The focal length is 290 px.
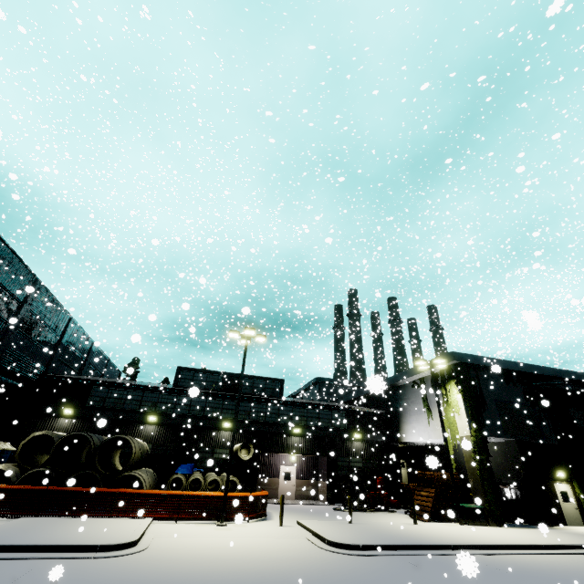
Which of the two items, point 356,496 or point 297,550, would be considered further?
point 356,496

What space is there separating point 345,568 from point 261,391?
822 inches

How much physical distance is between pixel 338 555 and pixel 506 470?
17947mm

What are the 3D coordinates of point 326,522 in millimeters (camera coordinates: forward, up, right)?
(15734, -12415, 1844)

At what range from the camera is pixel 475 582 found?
9117mm

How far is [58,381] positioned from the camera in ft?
75.5

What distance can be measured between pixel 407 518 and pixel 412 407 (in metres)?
9.19

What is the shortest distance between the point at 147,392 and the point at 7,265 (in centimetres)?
1383

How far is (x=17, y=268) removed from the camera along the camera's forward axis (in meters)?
22.4

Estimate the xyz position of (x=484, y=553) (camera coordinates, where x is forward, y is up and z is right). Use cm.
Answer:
(1233, -1104, 811)

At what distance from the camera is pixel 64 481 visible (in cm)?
1563

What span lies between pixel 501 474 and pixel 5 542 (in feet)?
93.3

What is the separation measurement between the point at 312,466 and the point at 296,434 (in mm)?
3855

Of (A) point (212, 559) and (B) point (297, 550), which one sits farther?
(B) point (297, 550)

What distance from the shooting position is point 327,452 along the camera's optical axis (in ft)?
85.2

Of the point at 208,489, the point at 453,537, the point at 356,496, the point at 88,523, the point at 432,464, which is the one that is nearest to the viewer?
the point at 432,464

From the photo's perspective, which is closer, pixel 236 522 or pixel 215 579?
pixel 236 522

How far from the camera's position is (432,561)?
11.0 m

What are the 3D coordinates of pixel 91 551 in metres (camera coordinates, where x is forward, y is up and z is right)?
(9.51, -8.45, -6.52)

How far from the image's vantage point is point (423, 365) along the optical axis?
22688mm

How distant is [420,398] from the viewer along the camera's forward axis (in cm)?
2609

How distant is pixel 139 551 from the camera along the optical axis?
395 inches

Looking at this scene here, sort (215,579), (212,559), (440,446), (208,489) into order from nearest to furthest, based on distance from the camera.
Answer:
1. (215,579)
2. (212,559)
3. (208,489)
4. (440,446)
